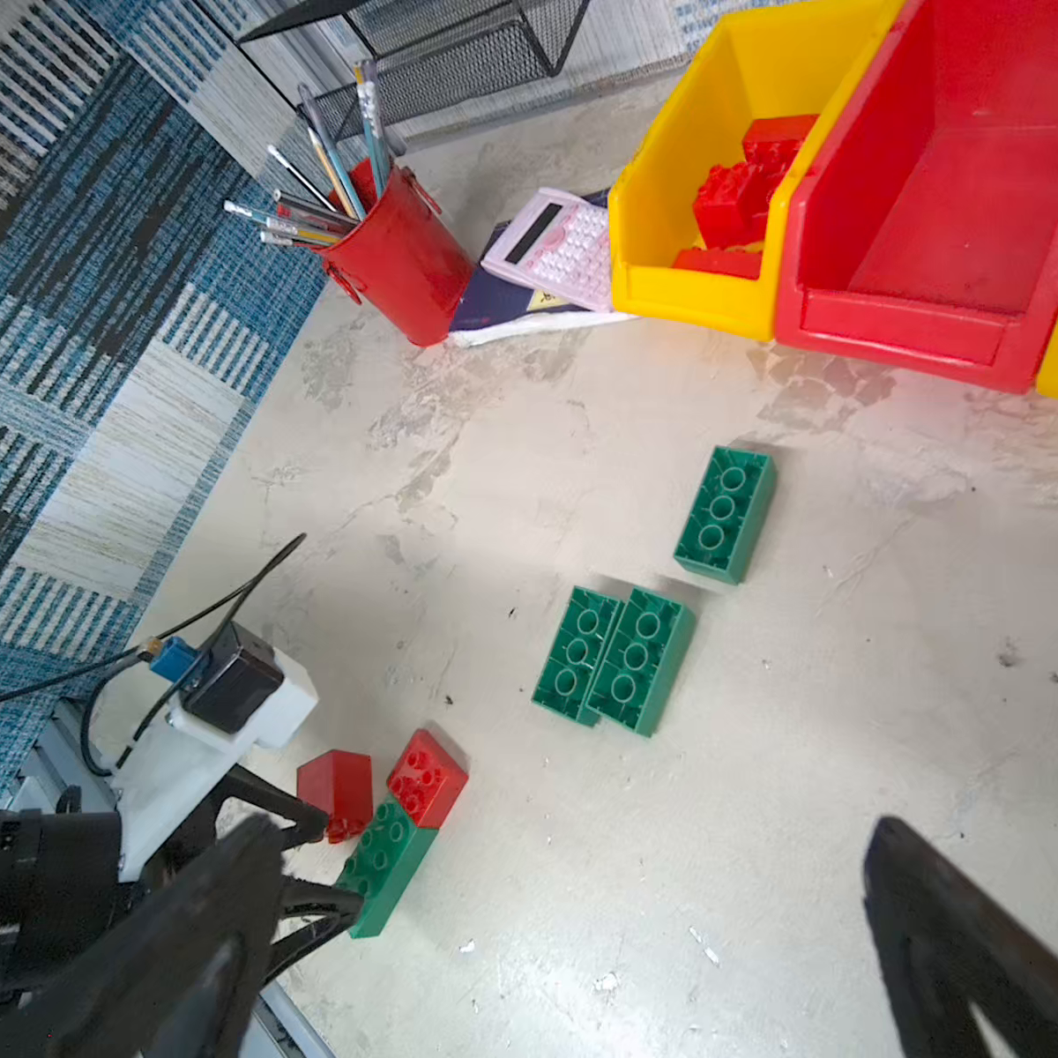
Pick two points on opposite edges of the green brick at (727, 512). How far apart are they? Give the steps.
Physical span ≈ 3.7 cm
Edge pixels: (694, 501), (762, 525)
Span in pixels = sqrt((762 - 694)^2 + (525 - 501)^2) = 72 px
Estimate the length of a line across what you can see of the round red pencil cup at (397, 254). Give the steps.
Physical span ≈ 9.5 cm
Edge pixels: (366, 299), (435, 203)
Span in pixels = sqrt((435 - 366)^2 + (299 - 203)^2) = 118 px
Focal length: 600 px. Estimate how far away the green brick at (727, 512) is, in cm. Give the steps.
Distance from the camera = focal length * physical span / span in pixels = 600 * 3.7 / 72 = 30.8 cm
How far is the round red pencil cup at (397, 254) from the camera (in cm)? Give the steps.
Distance from the camera = focal length * physical span / span in pixels = 600 * 9.5 / 118 = 48.3 cm
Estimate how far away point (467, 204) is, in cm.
61.7
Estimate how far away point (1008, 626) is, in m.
0.248
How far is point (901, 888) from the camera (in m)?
0.085
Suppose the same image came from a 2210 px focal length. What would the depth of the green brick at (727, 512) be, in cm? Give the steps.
Distance from the camera = focal length * physical span / span in pixels = 2210 * 3.7 / 72 = 113.6 cm
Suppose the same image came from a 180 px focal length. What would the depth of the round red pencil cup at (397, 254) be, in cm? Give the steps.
Distance from the camera = focal length * physical span / span in pixels = 180 * 9.5 / 118 = 14.5 cm
